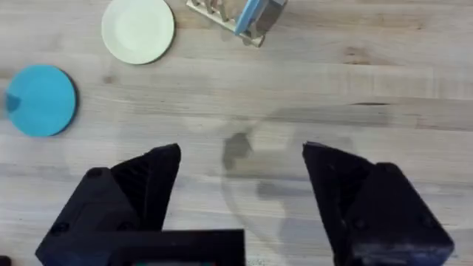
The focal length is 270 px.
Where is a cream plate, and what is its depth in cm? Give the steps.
Location: (137, 19)
Edge pixels: (102, 32), (174, 32)
Apparent size = 174 − 102 = 72 px
True size ≈ 11.6 cm
Depth = focal length × true size / apparent size = 270 × 11.6 / 72 = 43.5 cm
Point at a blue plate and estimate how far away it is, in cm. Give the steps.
Location: (40, 97)
Edge pixels: (41, 65), (41, 136)
Apparent size = 136 − 65 = 71 px
True size ≈ 11.3 cm
Depth = focal length × true size / apparent size = 270 × 11.3 / 71 = 43.0 cm
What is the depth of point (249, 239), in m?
0.413
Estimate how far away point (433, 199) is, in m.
0.395
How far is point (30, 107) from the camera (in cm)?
43.3
